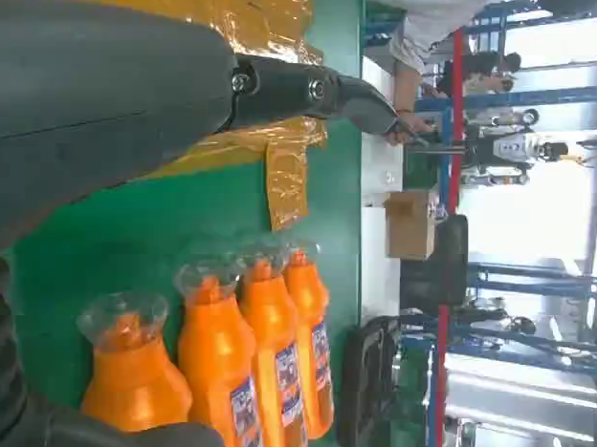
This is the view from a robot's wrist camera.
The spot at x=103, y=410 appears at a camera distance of 11in.
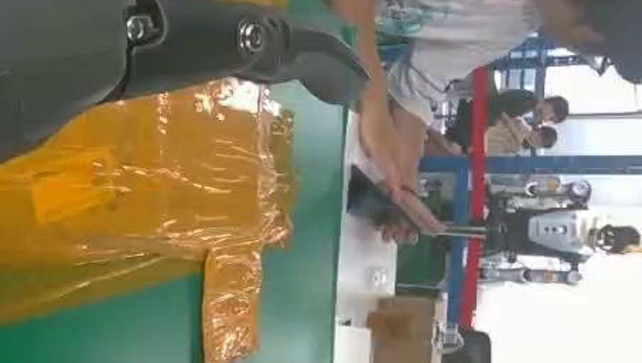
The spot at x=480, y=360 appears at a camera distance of 73in.
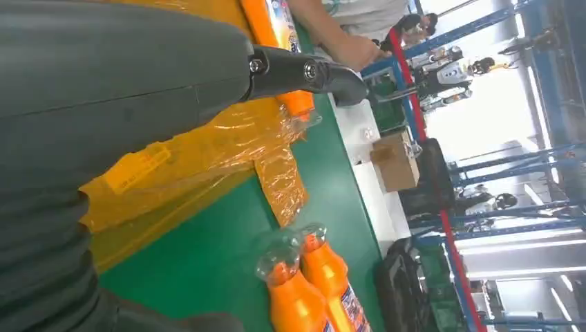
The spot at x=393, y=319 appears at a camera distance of 30in.
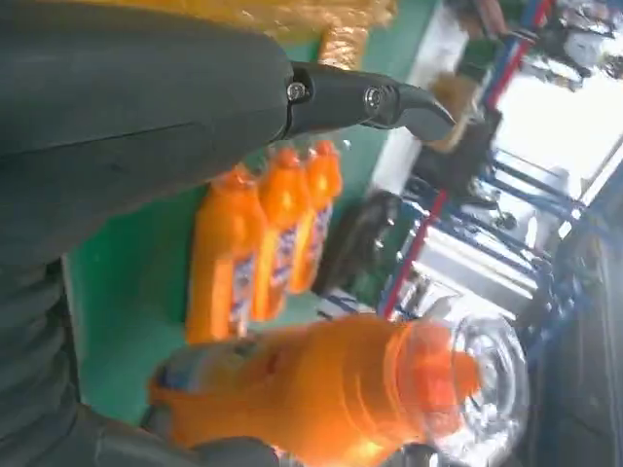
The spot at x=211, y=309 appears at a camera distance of 18in.
